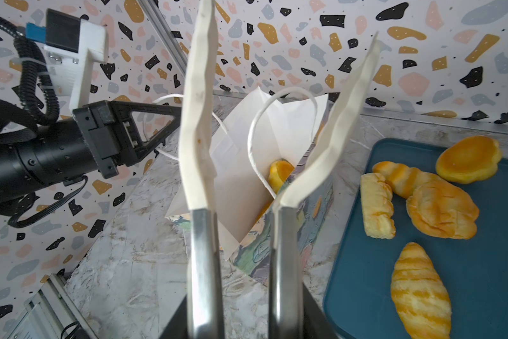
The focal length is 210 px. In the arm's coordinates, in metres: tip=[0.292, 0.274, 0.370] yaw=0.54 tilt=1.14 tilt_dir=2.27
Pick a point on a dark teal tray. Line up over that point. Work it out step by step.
Dark teal tray: at (497, 271)
Spot straight below the gripper: (245, 288)
Error right in the picture ≈ 0.279 m
Error up in the picture ≈ 0.057 m
Picture right, in the arm's axes = (cos(yaw), sin(yaw)) = (cos(0.54), sin(0.54)) = (0.858, 0.514)
Picture up, in the arm's axes = (-sin(yaw), cos(yaw)) = (-0.514, 0.858)
Move = error right × picture right + error up × picture up = 0.279 × (0.858, 0.514) + 0.057 × (-0.514, 0.858) = (0.210, 0.192) m
Target = tip + move = (0.292, 0.274) + (0.210, 0.192) = (0.502, 0.466) m
Distance to move = √(0.210² + 0.192²) = 0.285 m
Lined up to begin with (within 0.02 m)? 0.285 ≥ 0.02, so no
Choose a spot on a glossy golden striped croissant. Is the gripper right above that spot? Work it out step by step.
Glossy golden striped croissant: at (419, 293)
Spot straight below the gripper: (245, 288)
Error right in the picture ≈ 0.154 m
Error up in the picture ≈ 0.029 m (as if seen from straight overhead; perspective puts the point's pixel below the landing spot)
Picture right, in the arm's axes = (cos(yaw), sin(yaw)) = (cos(0.54), sin(0.54)) = (0.858, 0.514)
Picture up, in the arm's axes = (-sin(yaw), cos(yaw)) = (-0.514, 0.858)
Move = error right × picture right + error up × picture up = 0.154 × (0.858, 0.514) + 0.029 × (-0.514, 0.858) = (0.117, 0.104) m
Target = tip + move = (0.292, 0.274) + (0.117, 0.104) = (0.409, 0.378) m
Distance to move = √(0.117² + 0.104²) = 0.157 m
Lined up (within 0.02 m)? 0.157 ≥ 0.02, so no
